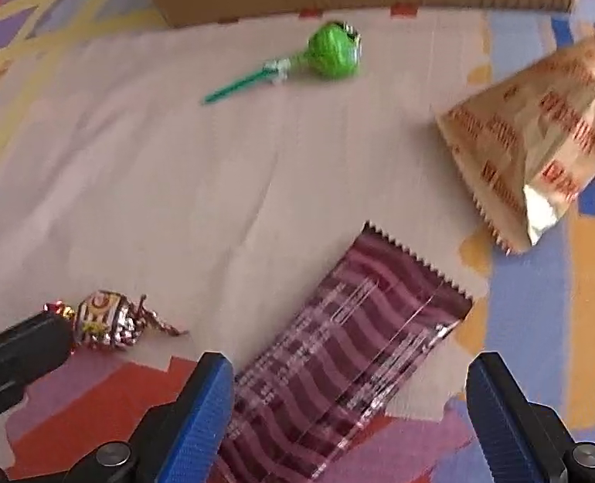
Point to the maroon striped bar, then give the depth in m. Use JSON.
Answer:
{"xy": [344, 381], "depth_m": 0.137}

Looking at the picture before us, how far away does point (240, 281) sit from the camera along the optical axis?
17.1cm

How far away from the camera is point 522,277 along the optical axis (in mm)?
143

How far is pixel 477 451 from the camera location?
0.405 feet

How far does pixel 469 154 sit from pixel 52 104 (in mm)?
248

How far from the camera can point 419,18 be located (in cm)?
21.4

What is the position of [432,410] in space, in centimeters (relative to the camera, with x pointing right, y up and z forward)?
(4.0, -5.1, 13.3)

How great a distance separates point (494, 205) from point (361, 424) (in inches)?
3.31

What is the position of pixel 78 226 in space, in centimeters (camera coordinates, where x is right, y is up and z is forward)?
(-10.3, 0.6, 20.8)

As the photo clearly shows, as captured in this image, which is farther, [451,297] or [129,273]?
[129,273]

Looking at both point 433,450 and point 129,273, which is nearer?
point 433,450

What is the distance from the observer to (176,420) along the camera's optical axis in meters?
0.091

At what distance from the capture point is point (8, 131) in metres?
0.270

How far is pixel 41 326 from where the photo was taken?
0.118 meters

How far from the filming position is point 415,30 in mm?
210

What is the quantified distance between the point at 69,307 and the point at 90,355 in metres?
0.024

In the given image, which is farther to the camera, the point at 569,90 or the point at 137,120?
the point at 137,120

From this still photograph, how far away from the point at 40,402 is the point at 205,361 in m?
0.111
